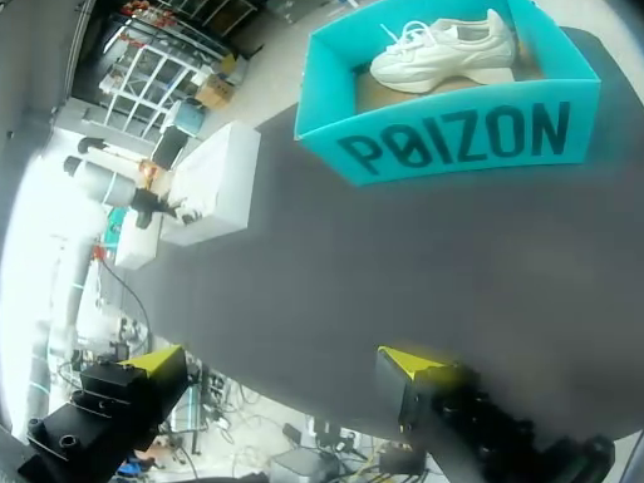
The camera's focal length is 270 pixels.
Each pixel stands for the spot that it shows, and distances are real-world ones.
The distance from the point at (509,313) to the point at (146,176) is 5.0 m.
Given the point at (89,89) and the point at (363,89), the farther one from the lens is the point at (89,89).
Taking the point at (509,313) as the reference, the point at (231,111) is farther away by 2.5 m.
